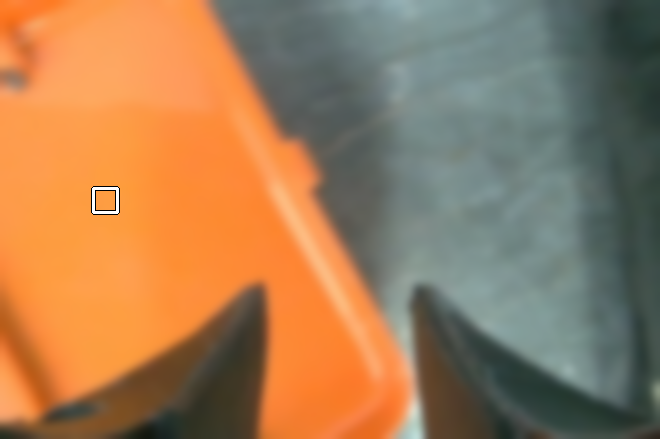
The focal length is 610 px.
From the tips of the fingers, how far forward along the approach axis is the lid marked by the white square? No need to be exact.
about 79 mm
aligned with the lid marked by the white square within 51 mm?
no
